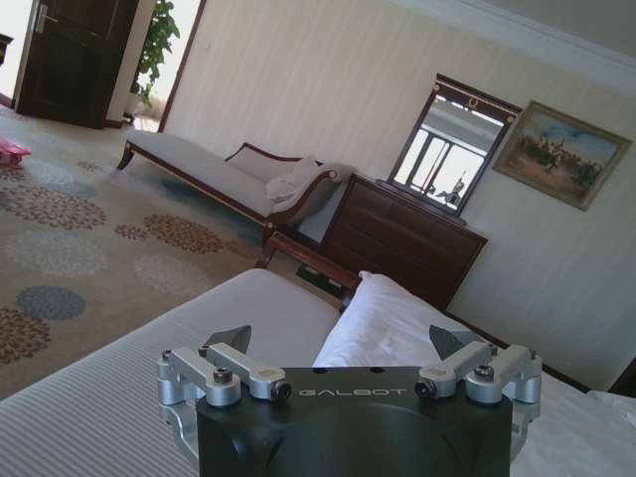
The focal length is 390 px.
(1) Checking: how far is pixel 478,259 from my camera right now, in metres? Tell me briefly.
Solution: Roughly 3.40 m from the viewpoint.
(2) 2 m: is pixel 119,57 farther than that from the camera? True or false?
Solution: True
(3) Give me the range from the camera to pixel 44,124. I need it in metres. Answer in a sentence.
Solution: Pixel 44,124 sits about 3.62 m away.
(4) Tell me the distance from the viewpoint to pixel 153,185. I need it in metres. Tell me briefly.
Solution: Maybe 3.44 m.
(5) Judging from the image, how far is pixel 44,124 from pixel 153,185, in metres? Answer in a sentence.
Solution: I'd say 1.27 m.
